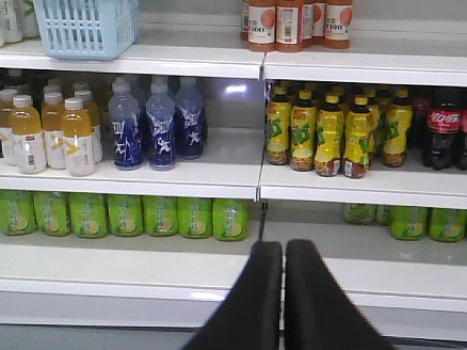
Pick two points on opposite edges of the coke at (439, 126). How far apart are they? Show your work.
Real size ≈ 7.3 cm
Edge pixels: (428, 125), (457, 130)
Size in the image = sqrt((457 - 428)^2 + (130 - 125)^2) = 29 px
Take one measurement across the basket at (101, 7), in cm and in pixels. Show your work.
Real size ≈ 23.1 cm
Edge pixels: (34, 5), (138, 9)
Size in the image = sqrt((138 - 34)^2 + (9 - 5)^2) = 104 px
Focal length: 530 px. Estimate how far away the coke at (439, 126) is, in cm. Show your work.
Distance from the camera = focal length * real size / size in the image = 530 * 7.3 / 29 = 133.4 cm
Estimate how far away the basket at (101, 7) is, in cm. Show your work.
Distance from the camera = focal length * real size / size in the image = 530 * 23.1 / 104 = 117.7 cm
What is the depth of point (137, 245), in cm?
145.7
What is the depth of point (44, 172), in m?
1.29
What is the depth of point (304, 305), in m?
0.09
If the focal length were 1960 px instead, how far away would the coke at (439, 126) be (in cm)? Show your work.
Distance from the camera = focal length * real size / size in the image = 1960 * 7.3 / 29 = 493.4 cm
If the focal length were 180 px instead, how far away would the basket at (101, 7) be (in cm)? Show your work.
Distance from the camera = focal length * real size / size in the image = 180 * 23.1 / 104 = 40.0 cm
